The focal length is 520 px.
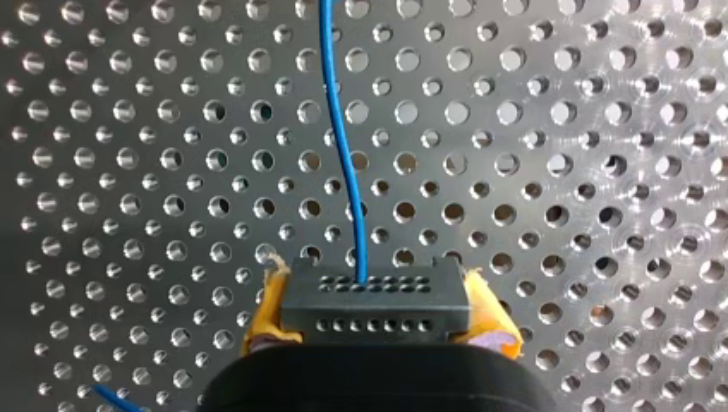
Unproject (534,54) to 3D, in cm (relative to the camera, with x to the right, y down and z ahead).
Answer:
(6.4, -6.4, 19.8)

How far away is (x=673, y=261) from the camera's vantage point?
8.06 inches

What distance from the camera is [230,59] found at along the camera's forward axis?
21.2 centimetres

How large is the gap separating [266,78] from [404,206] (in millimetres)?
77

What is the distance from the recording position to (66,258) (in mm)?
236

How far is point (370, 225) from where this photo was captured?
21.7 cm

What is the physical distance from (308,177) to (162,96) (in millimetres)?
70

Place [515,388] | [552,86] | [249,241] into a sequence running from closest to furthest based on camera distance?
[515,388]
[552,86]
[249,241]

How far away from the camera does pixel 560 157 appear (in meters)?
0.20

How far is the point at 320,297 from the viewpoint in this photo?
0.380ft

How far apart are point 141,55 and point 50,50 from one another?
0.135ft

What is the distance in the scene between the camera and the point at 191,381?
0.788 ft

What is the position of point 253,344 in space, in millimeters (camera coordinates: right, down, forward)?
(-26, 28, 118)

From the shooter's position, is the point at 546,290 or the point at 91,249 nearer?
the point at 546,290

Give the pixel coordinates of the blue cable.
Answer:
(344, 155)

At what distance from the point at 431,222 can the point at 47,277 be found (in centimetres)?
17.7

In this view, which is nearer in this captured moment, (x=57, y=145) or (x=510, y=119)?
(x=510, y=119)

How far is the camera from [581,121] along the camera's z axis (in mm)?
200

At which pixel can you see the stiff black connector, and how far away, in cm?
(375, 297), 11.5 cm
